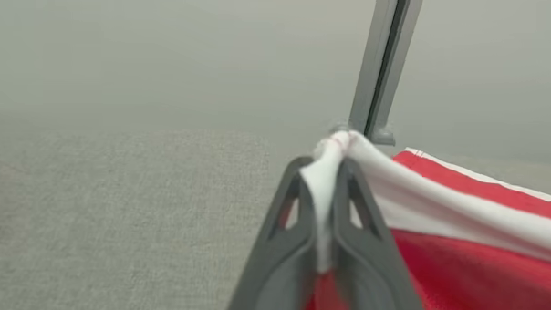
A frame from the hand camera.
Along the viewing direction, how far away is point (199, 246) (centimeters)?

26.3 centimeters.

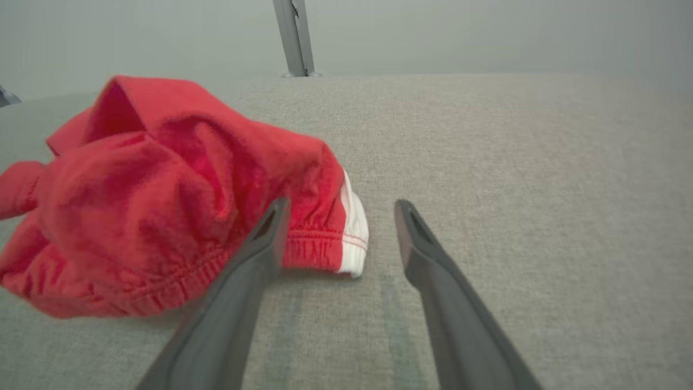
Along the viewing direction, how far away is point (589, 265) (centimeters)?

13.7 centimeters.

